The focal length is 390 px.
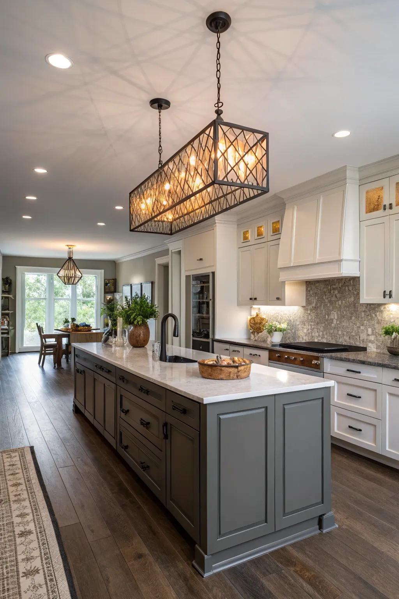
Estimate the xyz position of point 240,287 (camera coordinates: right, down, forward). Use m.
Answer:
(0.61, -0.18, 5.74)

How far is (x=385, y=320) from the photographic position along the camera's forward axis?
386 cm

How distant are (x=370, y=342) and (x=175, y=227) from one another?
2.34m

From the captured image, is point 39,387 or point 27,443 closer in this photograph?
point 27,443

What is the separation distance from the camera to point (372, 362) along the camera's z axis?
10.9 feet

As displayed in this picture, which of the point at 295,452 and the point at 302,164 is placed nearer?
the point at 295,452

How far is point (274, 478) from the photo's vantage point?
83.8 inches

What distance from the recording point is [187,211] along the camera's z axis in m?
2.96

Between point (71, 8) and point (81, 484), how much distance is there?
299 centimetres

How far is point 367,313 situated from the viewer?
4.05 meters

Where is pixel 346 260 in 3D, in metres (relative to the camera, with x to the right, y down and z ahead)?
(1.46, -0.39, 3.82)

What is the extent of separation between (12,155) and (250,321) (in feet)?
11.9

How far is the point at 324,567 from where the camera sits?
6.49 feet

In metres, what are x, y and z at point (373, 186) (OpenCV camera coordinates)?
(1.69, -1.10, 3.75)

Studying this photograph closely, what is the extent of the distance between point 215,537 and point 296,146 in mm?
2995

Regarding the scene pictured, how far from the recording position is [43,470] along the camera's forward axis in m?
3.20

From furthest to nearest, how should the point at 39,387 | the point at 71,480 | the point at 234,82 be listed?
the point at 39,387 > the point at 71,480 > the point at 234,82

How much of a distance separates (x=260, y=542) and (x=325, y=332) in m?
2.88

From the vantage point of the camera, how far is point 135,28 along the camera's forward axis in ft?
6.24

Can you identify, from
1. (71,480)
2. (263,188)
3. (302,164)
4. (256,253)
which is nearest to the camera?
(263,188)

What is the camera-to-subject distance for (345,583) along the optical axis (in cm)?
187

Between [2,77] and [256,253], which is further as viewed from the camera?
[256,253]

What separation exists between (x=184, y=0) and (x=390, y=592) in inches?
114
